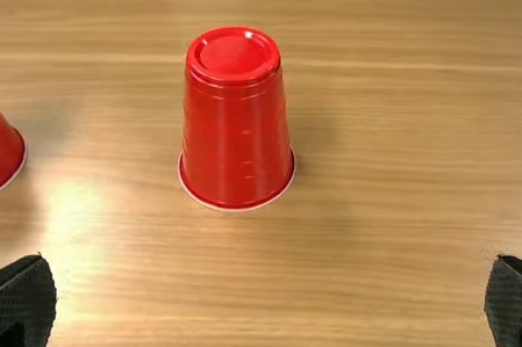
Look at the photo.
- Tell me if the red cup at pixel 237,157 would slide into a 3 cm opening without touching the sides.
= No.
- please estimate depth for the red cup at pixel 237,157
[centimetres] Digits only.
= 31.5
